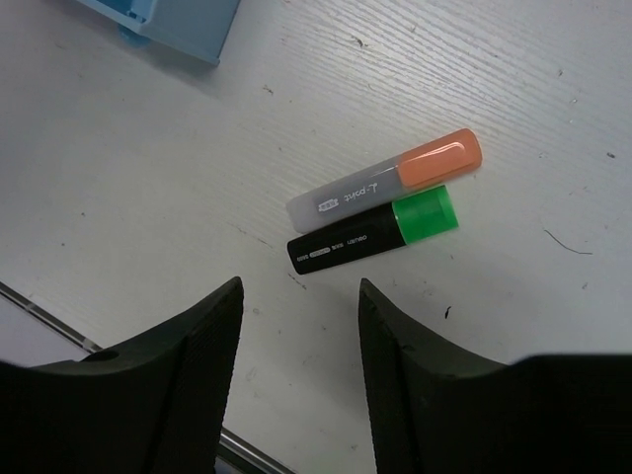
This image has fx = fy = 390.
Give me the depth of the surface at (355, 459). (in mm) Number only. 286
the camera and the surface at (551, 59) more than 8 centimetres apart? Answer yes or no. Yes.
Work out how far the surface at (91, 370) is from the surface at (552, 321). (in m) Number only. 0.247
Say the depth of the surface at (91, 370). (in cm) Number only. 6.1
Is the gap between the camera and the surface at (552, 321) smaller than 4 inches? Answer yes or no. No.
